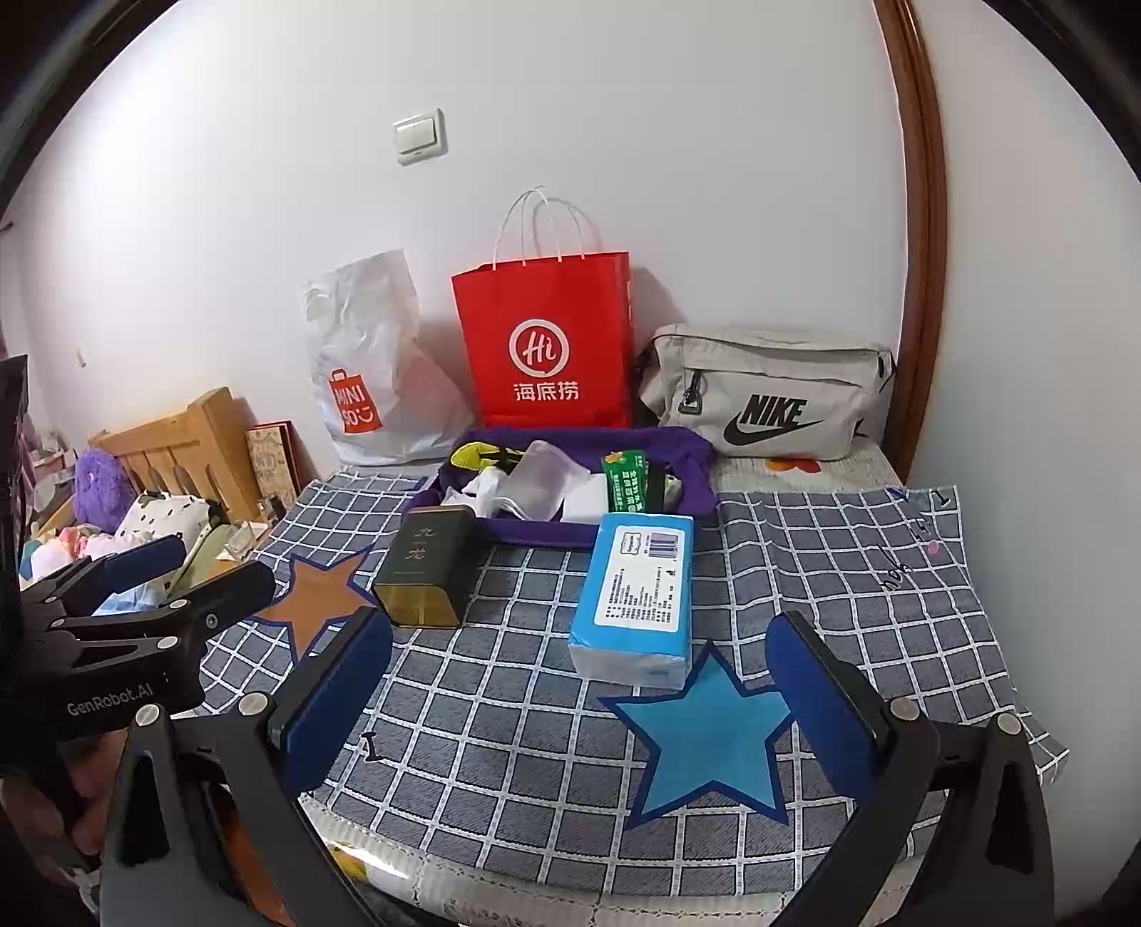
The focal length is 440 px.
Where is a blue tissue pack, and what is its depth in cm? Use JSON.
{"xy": [632, 616], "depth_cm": 32.6}
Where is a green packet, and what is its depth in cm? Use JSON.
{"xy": [624, 468], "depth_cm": 52.6}
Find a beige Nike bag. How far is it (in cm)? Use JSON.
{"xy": [754, 391], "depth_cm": 54.4}
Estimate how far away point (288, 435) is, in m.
0.875
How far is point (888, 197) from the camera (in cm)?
45.6
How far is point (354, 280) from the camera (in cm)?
47.9
